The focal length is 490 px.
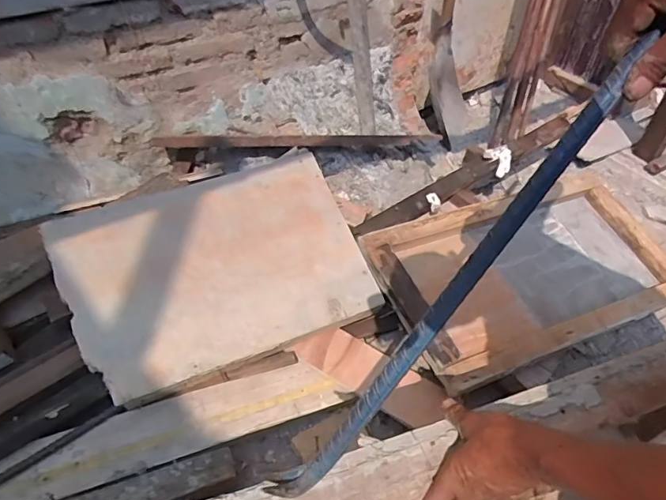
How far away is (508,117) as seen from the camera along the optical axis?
1669 mm

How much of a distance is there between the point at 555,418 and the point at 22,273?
95.8cm

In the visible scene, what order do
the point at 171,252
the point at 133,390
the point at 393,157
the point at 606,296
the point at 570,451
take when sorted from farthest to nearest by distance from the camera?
the point at 393,157, the point at 606,296, the point at 171,252, the point at 133,390, the point at 570,451

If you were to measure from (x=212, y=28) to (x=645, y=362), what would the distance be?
1.087 metres

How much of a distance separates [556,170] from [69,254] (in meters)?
0.865

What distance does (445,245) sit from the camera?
3.909ft

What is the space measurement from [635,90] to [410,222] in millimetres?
807

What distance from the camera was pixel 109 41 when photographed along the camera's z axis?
3.354 feet

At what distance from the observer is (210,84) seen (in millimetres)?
1240

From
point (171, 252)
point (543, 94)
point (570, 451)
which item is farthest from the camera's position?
point (543, 94)

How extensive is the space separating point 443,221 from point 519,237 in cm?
21.6

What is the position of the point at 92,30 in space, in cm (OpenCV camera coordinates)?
(-47.1, -43.0, 98.1)

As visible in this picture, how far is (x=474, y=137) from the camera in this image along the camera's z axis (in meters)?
1.807

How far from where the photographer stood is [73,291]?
911 mm

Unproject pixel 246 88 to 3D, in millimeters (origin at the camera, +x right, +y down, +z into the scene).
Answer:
(-228, -425, 1306)

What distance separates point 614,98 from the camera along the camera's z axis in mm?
380

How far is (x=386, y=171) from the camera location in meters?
1.434

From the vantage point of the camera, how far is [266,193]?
3.574 feet

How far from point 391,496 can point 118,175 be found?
1019 mm

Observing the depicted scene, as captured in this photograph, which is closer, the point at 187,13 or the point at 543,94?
the point at 187,13

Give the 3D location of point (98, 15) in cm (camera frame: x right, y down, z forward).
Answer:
(-45.3, -45.3, 96.7)

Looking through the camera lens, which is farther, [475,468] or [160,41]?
[160,41]

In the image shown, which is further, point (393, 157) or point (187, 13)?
point (393, 157)
